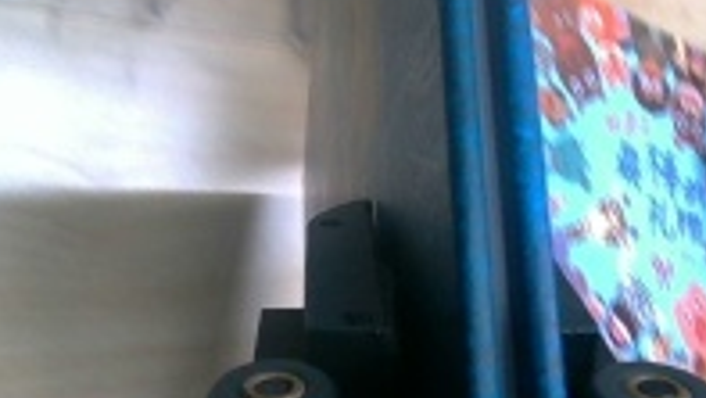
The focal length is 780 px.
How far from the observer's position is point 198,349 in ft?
1.159

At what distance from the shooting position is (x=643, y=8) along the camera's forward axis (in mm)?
607

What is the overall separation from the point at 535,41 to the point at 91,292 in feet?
1.028

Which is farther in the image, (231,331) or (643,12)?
(643,12)

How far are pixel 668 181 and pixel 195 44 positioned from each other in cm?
34.6

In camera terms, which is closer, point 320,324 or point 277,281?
point 320,324

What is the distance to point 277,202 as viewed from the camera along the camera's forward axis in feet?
1.282

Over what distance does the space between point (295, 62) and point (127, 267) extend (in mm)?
143

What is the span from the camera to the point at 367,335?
0.080m

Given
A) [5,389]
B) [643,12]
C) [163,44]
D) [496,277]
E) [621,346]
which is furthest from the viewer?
[643,12]

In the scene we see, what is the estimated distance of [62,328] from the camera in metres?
0.321

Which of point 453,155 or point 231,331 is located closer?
point 453,155

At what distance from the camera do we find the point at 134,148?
35.5cm

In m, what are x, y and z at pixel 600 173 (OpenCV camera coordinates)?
(0.159, -0.015, 0.507)

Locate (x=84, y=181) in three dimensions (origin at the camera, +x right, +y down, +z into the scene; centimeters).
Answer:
(-11.8, -0.8, 33.9)

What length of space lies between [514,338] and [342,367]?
2.1cm

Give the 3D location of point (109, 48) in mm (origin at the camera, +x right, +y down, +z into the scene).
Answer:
(-112, -68, 358)

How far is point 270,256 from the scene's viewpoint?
38.3cm

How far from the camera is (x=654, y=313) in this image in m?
0.512

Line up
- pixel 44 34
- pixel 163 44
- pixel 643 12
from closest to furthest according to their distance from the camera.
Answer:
pixel 44 34 → pixel 163 44 → pixel 643 12

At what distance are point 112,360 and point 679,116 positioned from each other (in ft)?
1.431

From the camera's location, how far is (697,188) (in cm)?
56.8

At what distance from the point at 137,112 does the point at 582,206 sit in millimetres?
280
